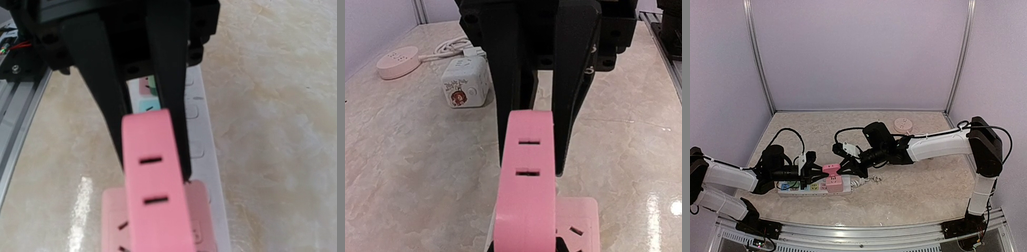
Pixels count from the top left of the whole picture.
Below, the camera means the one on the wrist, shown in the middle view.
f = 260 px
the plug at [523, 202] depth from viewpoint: 6.6cm
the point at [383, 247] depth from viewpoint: 21.7cm
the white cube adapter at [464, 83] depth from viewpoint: 34.5cm
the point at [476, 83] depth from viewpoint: 34.7cm
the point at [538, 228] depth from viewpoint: 6.2cm
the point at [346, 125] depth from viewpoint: 39.0cm
